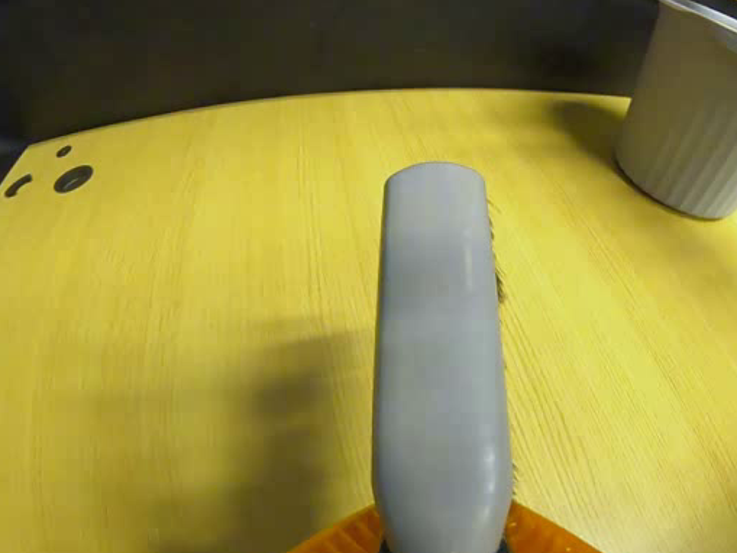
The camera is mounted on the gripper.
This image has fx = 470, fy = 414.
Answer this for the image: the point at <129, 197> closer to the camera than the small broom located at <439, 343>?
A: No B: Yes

A

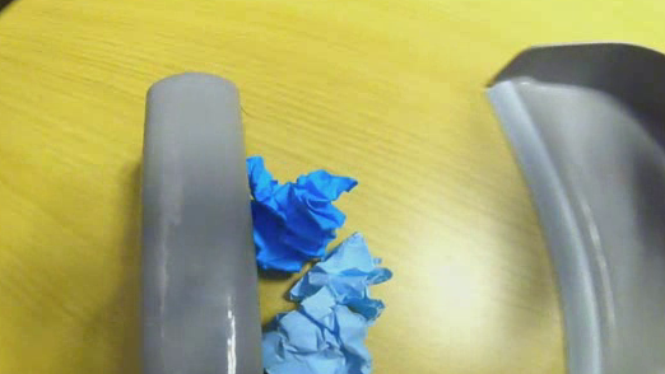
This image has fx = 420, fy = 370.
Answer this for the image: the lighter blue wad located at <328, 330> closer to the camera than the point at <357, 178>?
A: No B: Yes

B

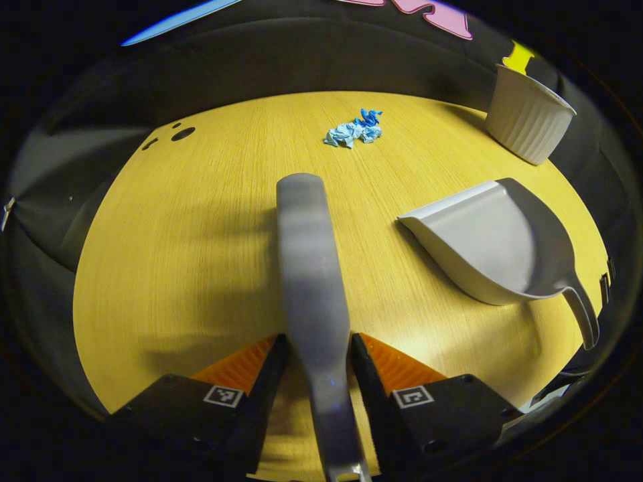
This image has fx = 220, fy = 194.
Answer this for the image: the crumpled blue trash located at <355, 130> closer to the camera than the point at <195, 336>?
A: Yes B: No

B

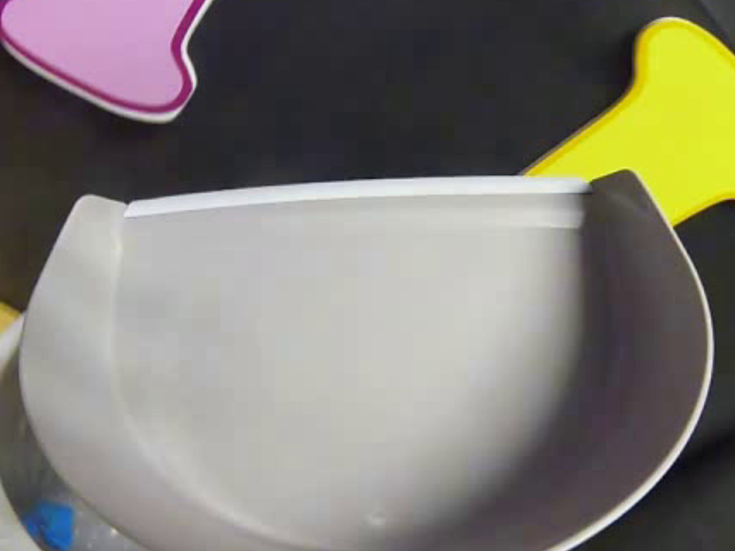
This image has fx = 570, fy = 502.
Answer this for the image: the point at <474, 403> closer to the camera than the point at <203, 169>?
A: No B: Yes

B

